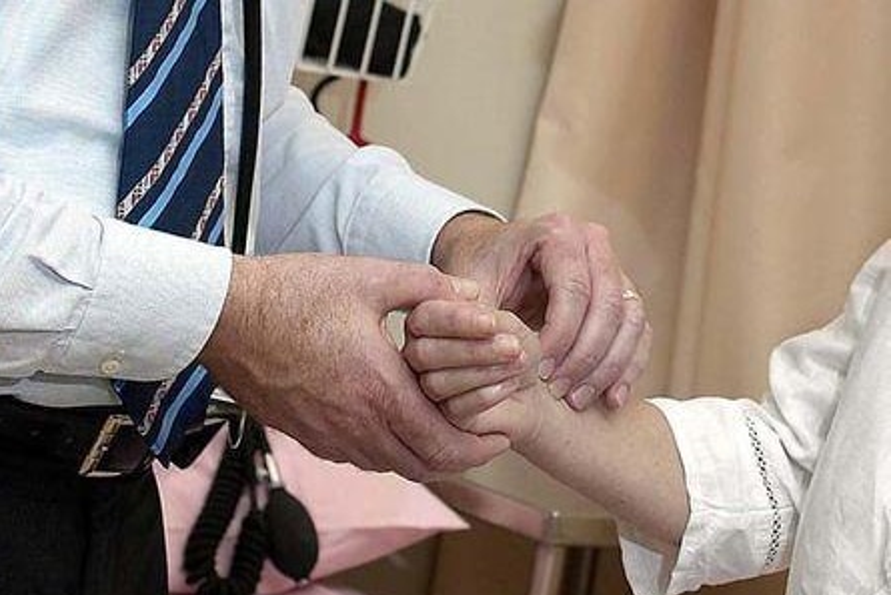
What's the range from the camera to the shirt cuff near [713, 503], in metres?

1.986 metres

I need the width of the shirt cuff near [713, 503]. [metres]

0.129 metres

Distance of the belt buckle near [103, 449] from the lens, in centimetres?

169.7 centimetres

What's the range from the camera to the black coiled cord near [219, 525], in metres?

2.529 metres

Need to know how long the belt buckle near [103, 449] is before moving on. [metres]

0.045 metres

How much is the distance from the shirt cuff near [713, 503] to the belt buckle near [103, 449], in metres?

0.533 metres

